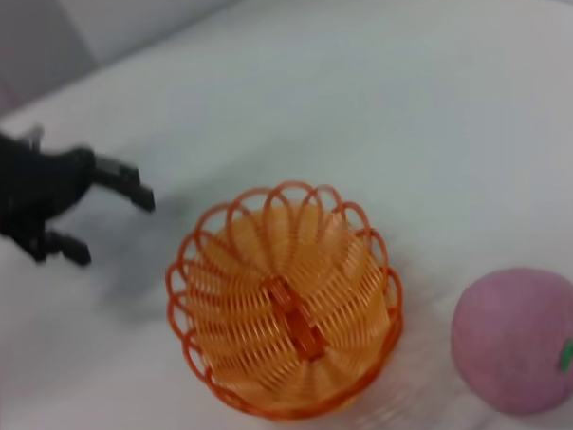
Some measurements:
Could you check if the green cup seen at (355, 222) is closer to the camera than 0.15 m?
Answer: I can't tell, because I don't see any green cup.
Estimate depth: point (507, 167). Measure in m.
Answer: 0.40 m
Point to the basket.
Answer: (286, 313)
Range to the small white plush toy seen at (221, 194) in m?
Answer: I can't spot any small white plush toy.
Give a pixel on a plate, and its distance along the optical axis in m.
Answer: I'd need a view that shows the plate, and this one doesn't.
